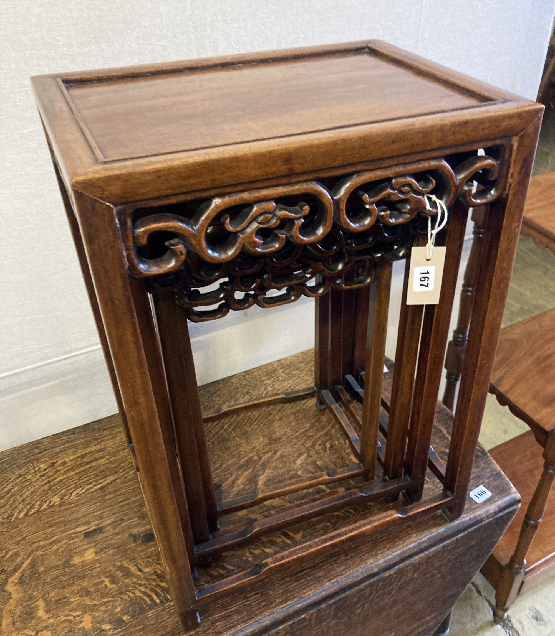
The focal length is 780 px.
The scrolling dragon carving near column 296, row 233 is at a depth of 69.7 cm.
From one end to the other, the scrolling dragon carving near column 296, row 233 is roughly 35.5 cm.
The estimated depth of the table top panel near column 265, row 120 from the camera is 72.6 cm.
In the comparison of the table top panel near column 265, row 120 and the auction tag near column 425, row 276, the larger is the table top panel.
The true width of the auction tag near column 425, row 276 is 3.2 cm.
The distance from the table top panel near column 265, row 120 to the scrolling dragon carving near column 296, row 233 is 11.6 cm.
